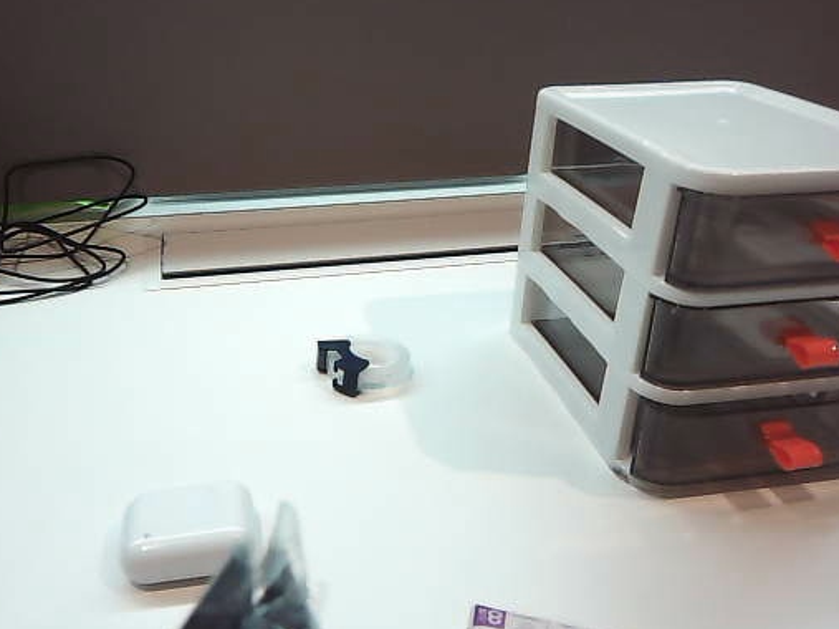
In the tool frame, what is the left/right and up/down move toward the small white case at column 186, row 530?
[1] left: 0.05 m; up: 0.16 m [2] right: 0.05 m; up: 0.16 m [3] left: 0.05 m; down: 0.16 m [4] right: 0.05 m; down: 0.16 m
3
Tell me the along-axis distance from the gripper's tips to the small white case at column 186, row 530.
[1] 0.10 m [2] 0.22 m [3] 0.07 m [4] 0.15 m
4
